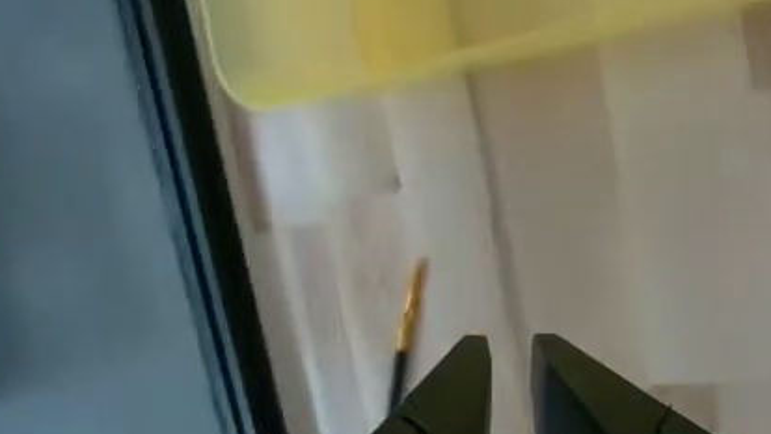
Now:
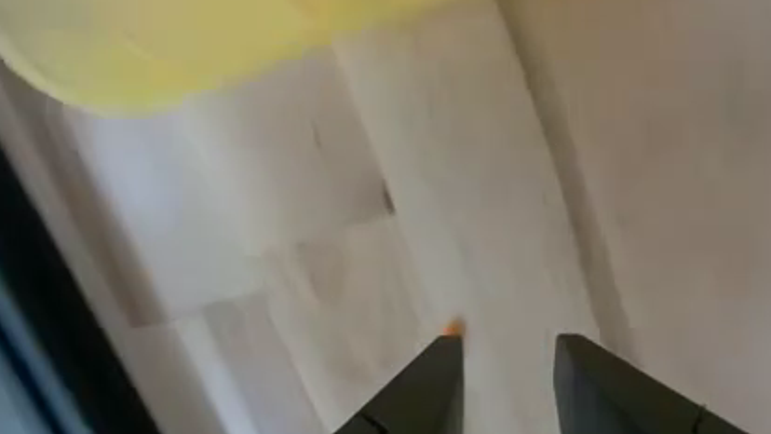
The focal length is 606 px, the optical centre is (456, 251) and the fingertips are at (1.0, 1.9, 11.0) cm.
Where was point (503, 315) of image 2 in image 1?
[449, 260]
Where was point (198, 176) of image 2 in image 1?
[303, 152]
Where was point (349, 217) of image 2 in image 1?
[375, 189]
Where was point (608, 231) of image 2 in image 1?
[509, 218]
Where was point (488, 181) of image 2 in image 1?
[450, 180]
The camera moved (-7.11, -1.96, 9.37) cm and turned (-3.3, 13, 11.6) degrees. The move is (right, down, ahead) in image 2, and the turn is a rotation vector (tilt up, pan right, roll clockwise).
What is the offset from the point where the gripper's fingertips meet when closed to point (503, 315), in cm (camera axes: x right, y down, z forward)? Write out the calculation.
In image 1: (449, 260)
Lens distortion: small
With the camera's turn undone = (449, 260) rotated by (3.3, -13, -11.6) degrees = (308, 240)
Parallax in x = 308 - 503 = -195 px
Pixels from centre = 308 - 456 = -148 px
Depth = (focal length · move right - pixels from centre · move ahead) / parallax = (606 · (-7.11) - (-148) · 9.37) / (-195) = (-4308.66 - (-1386.76)) / (-195) = -2921.9 / (-195) = 15.0 cm
Right of the camera = (x - centre x) · depth / focal length = (503 - 456) · 15.0 / 606 = 1.2 cm
Down from the camera = (y - centre y) · depth / focal length = (315 - 251) · 15.0 / 606 = 1.6 cm
From the fingertips = (right, down, depth) - fingertips = (1.2, 1.6, 15.0) - (1.0, 1.9, 11.0) = (0.2, -0.3, 4.0) cm
Would the fingertips close on that exact spot? no
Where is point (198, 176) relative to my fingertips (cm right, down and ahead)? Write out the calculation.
In image 1: (303, 152)
Lens distortion: small
With the camera's turn undone = (303, 152) rotated by (3.3, -13, -11.6) degrees = (120, 156)
Parallax in x = 120 - 198 = -78 px
Pixels from centre = 120 - 456 = -336 px
Depth = (focal length · move right - pixels from centre · move ahead) / parallax = (606 · (-7.11) - (-336) · 9.37) / (-78) = (-4308.66 - (-3148.32)) / (-78) = -1160.34 / (-78) = 14.9 cm
Right of the camera = (x - centre x) · depth / focal length = (198 - 456) · 14.9 / 606 = -6.3 cm
Down from the camera = (y - centre y) · depth / focal length = (176 - 251) · 14.9 / 606 = -1.8 cm
From the fingertips = (right, down, depth) - fingertips = (-6.3, -1.8, 14.9) - (1.0, 1.9, 11.0) = (-7.3, -3.7, 3.9) cm
Would the fingertips close on that exact spot? no
